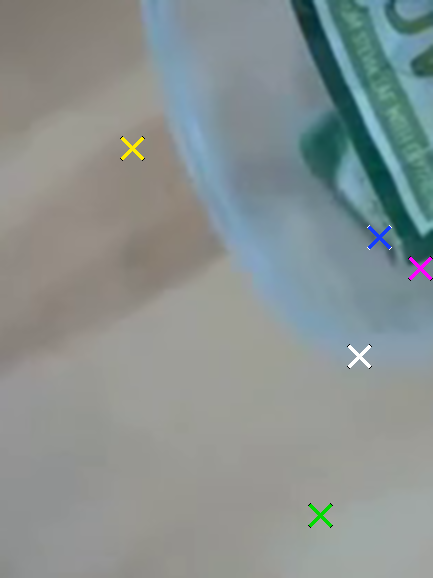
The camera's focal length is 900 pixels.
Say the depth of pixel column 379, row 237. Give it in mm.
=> 186 mm
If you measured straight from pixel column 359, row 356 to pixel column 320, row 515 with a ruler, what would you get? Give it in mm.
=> 33 mm
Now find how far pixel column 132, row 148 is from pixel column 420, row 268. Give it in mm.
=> 70 mm
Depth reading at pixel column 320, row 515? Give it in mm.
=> 195 mm
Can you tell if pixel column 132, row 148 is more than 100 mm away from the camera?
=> Yes
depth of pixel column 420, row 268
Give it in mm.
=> 185 mm
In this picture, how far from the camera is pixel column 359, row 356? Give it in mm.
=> 191 mm
